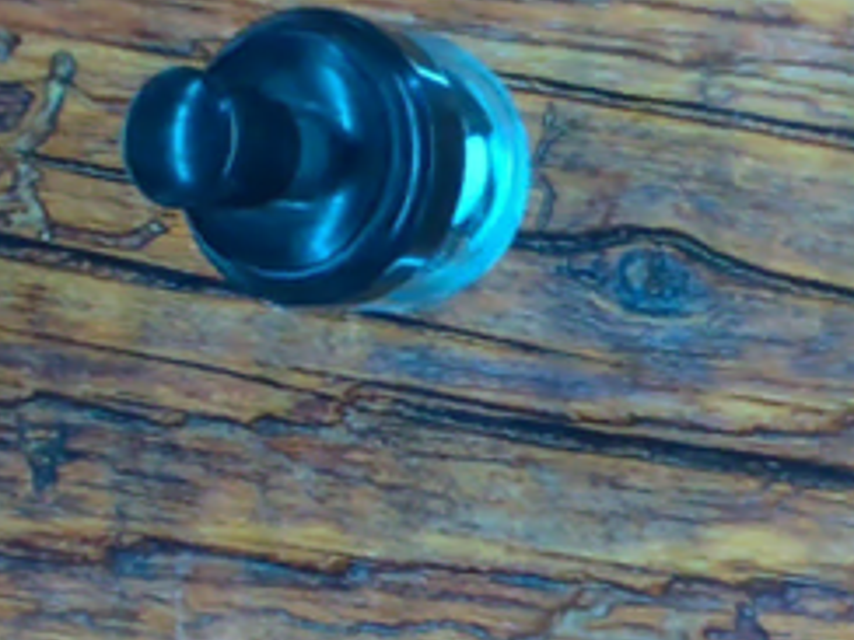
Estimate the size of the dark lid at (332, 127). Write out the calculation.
Physical size ≈ 6.0 cm
Endpoints: (208, 251), (411, 49)
Size in the image = √((411 - 208)² + (251 - 49)²) = 286 px
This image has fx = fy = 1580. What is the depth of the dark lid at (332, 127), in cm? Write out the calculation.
Distance = focal length × physical size / size in the image = 1580 × 6.0 / 286 = 33.1 cm
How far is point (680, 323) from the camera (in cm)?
45.5
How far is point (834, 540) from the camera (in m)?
0.456
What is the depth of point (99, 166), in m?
0.449
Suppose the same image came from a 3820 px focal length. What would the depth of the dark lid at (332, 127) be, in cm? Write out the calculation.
Distance = focal length × physical size / size in the image = 3820 × 6.0 / 286 = 80.1 cm
